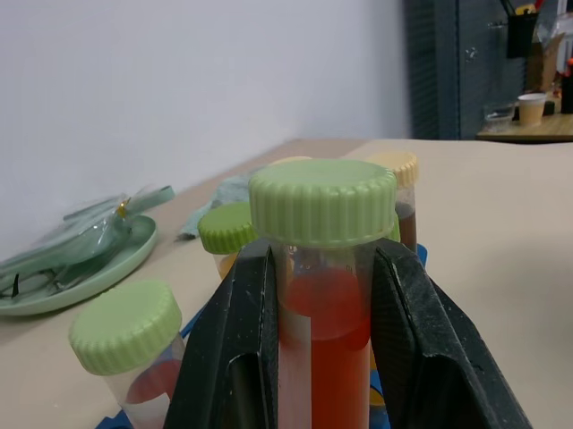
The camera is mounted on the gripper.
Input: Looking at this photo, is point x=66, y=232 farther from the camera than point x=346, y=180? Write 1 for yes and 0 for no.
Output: 1
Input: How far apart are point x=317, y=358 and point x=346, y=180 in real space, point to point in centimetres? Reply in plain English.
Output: Going straight from point x=317, y=358 to point x=346, y=180 covers 4.3 centimetres.
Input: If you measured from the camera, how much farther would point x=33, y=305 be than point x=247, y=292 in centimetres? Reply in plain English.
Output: Measured from the camera, point x=33, y=305 sits behind point x=247, y=292 by 26.9 centimetres.
